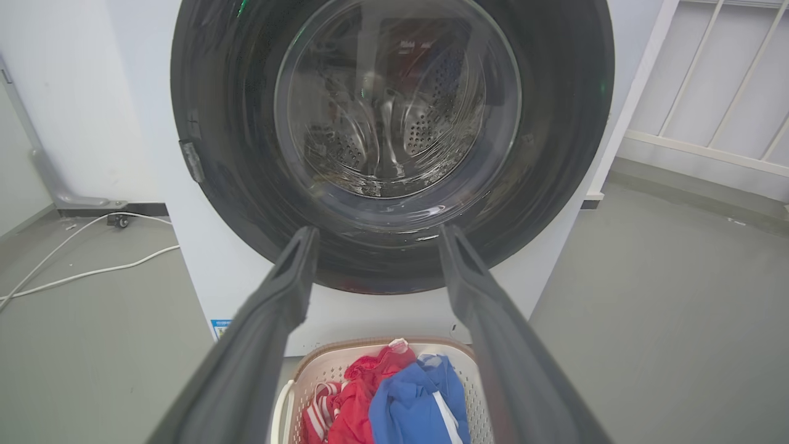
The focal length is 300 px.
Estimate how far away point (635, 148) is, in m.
1.586
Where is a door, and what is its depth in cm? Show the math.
Pixel: (555, 124)
Edges: (180, 147), (596, 147)
Size in the image = 596 - 180 = 416 px
Actual size ≈ 48.6 cm
Distance from the camera = focal length · actual size / size in the image = 300 · 48.6 / 416 = 35.0 cm
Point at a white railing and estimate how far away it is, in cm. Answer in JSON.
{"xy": [708, 147], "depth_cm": 139.8}
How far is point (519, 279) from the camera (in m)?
0.550
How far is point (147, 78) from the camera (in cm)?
31.3
